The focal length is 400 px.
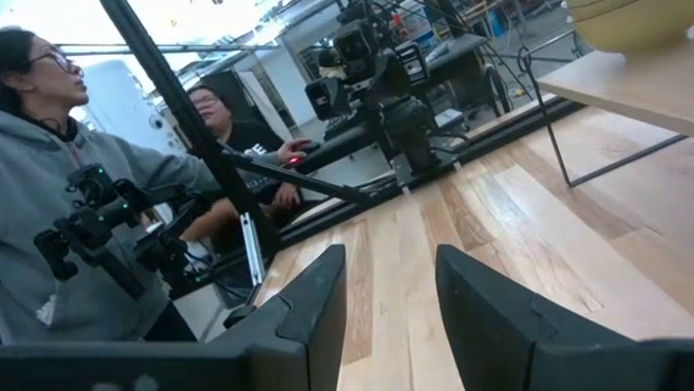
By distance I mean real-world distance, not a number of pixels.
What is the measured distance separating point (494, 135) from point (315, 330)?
0.764 m

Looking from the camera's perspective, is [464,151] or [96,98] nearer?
[464,151]

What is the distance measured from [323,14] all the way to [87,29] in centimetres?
230.7

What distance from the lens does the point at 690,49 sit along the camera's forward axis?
12.19 inches

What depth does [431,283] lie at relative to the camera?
18.66 inches

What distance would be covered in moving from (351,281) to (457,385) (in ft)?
0.862

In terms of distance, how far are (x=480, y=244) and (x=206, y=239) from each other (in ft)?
2.214

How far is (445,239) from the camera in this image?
1.792 feet

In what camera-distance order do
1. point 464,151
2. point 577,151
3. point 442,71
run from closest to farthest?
1. point 577,151
2. point 464,151
3. point 442,71

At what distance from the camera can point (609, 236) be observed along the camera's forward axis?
0.388 meters

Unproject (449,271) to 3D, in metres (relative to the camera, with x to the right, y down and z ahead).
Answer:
(0.024, 0.017, 0.092)

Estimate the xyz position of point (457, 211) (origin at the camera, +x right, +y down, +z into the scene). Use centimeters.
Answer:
(16.7, 2.4, 59.9)

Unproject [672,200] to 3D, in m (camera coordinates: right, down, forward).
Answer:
(0.326, 0.005, 0.387)

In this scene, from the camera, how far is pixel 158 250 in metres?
0.869

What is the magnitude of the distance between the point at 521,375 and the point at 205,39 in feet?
15.912

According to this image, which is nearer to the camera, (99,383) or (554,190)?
(99,383)

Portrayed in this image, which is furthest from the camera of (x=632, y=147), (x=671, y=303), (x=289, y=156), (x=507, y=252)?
(x=289, y=156)

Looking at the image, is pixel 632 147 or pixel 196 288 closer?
pixel 632 147

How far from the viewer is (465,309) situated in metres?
0.084

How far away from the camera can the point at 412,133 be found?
29.33 inches

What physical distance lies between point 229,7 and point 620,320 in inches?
186.50

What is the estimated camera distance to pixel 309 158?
132.2 centimetres

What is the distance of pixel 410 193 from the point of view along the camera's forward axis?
0.757 metres
